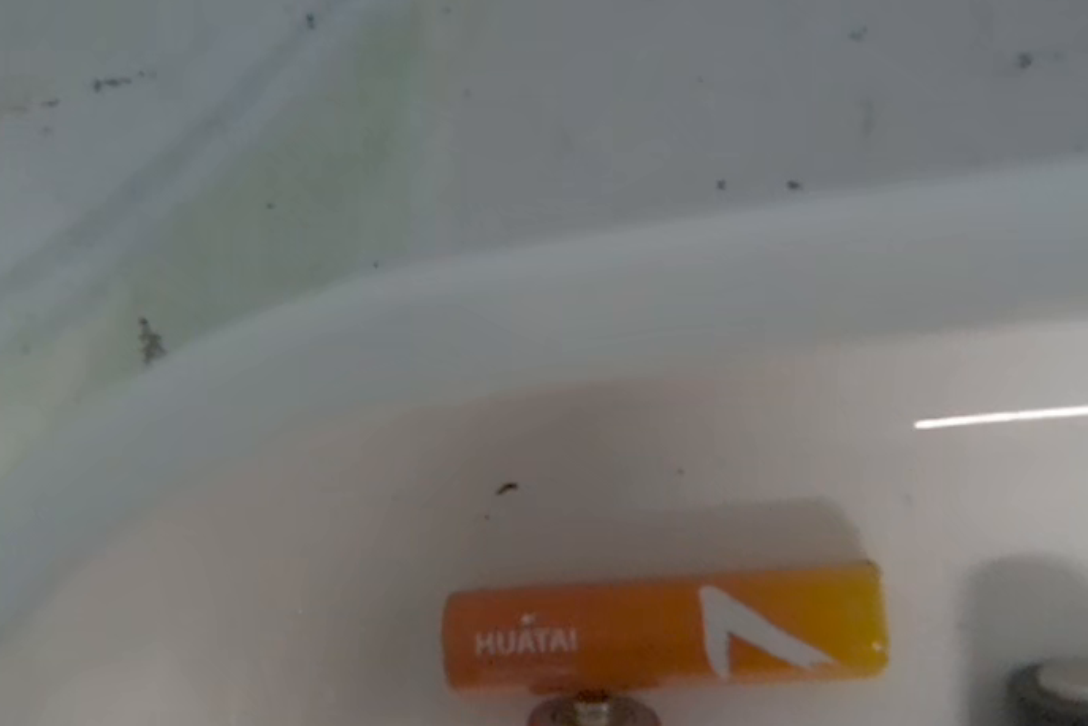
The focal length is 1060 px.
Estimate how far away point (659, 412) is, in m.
0.108
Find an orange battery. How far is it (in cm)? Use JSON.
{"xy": [726, 626], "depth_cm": 10.8}
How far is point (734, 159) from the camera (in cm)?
10.3
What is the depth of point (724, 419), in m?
0.107
